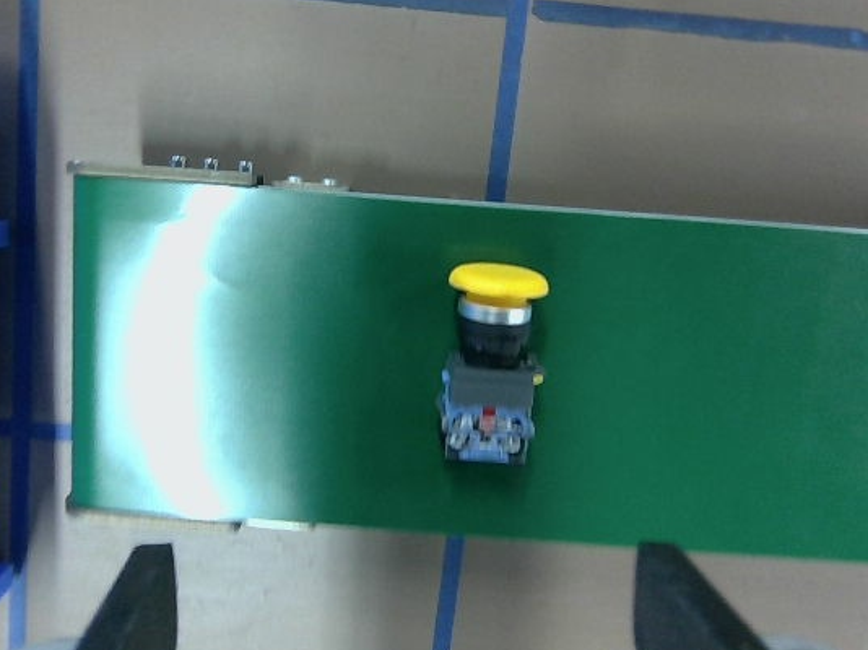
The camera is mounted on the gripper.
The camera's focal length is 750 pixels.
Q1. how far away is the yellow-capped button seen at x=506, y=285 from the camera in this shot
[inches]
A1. That's 12.1 in.

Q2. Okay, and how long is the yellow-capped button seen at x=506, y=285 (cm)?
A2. I make the yellow-capped button seen at x=506, y=285 about 4.2 cm.

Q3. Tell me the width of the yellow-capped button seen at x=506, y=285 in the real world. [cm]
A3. I'd say 1.9 cm.

